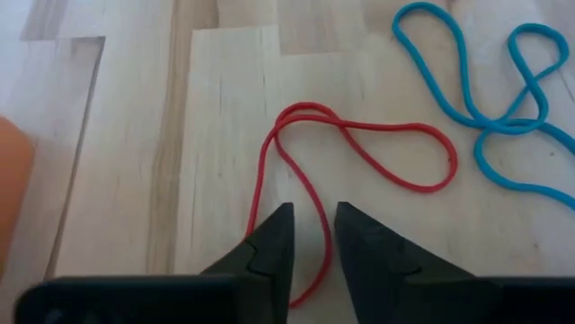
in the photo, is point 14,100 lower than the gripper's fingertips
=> no
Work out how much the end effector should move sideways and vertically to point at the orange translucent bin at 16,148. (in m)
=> 0.117 m to the left and 0.023 m up
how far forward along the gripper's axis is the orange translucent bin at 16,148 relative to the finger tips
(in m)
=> 0.011 m
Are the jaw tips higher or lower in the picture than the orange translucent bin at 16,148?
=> lower
